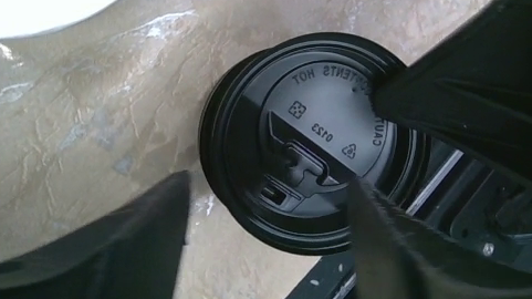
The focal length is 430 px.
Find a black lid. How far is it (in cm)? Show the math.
Pixel: (292, 131)
Opposite edges: (279, 46), (346, 247)
Apparent size = sqrt((346 - 279)^2 + (247 - 46)^2) = 212 px
Real size ≈ 9.0 cm
Depth = focal length * real size / apparent size = 430 * 9.0 / 212 = 18.3 cm
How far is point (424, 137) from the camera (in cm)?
18.9
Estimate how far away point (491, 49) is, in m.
0.137
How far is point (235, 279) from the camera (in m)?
0.241
